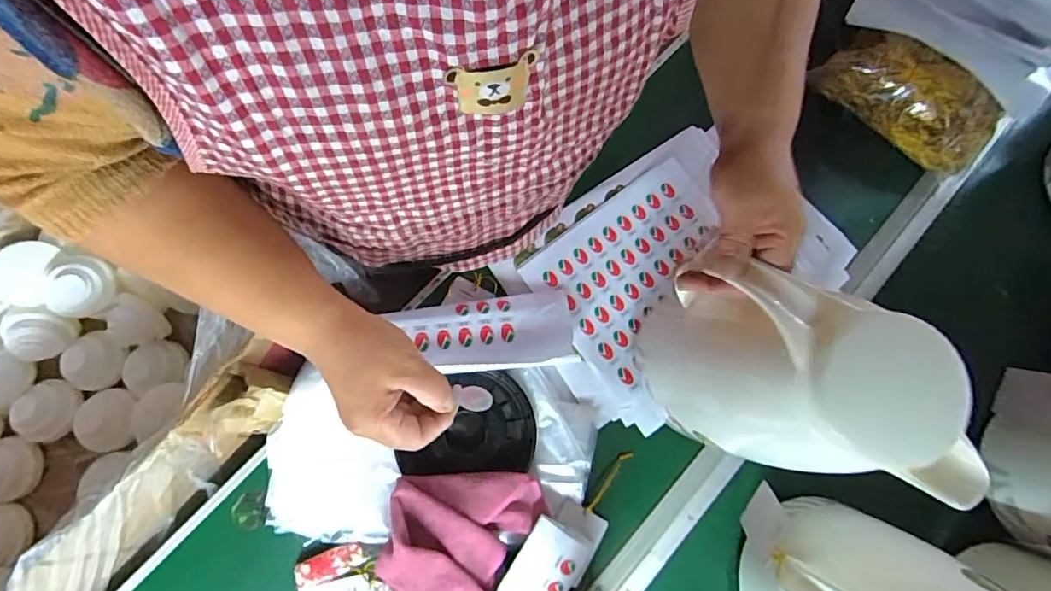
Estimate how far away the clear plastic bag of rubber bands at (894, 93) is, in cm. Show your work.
Edge pixels: (840, 48), (982, 152)
Physical size ≈ 20.0 cm
Apparent size = √((982 − 840)² + (152 − 48)²) = 176 px
Focal length ≈ 510 px
Distance from the camera = focal length × physical size ÷ apparent size = 510 × 20.0 ÷ 176 = 58.0 cm
